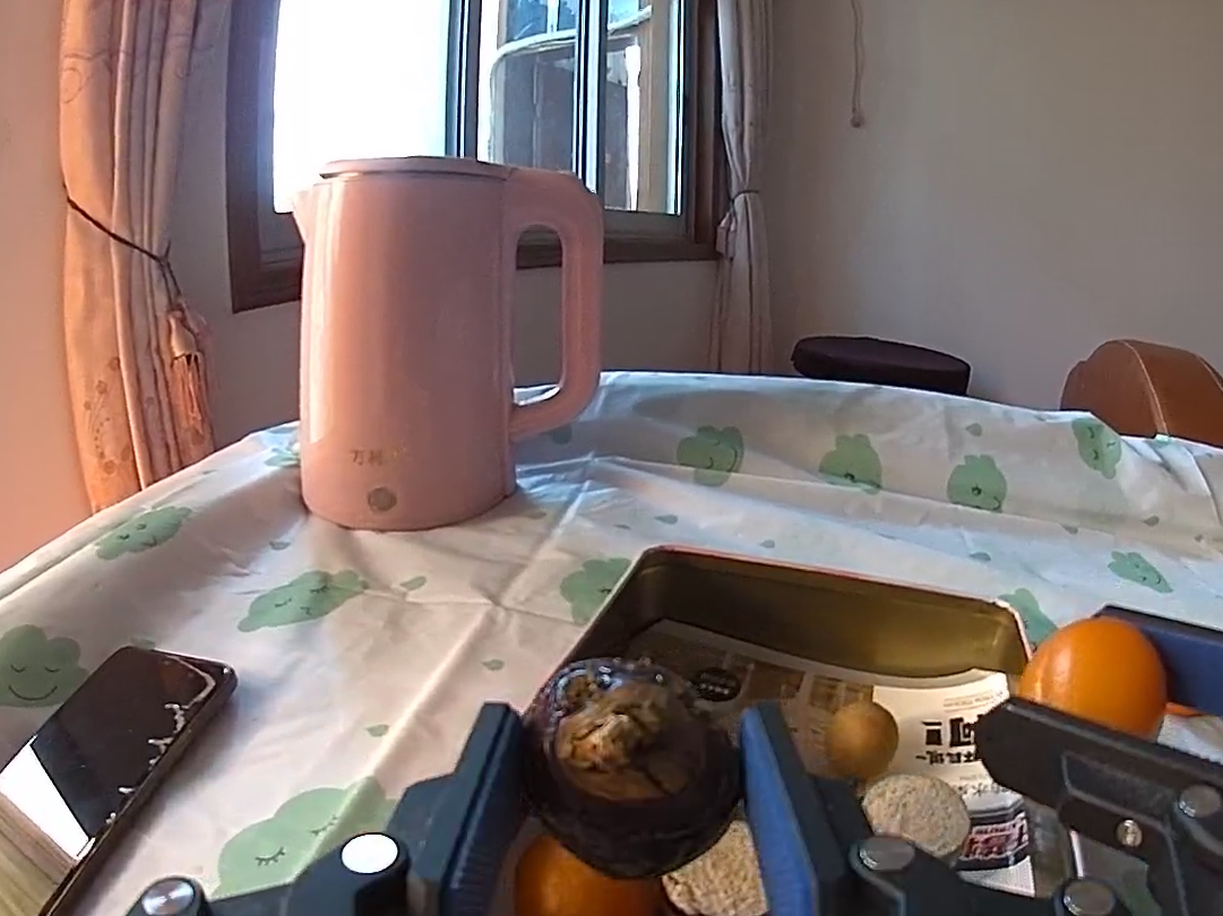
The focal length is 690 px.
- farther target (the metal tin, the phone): The metal tin
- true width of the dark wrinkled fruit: 3.4 cm
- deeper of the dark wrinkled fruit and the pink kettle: The pink kettle
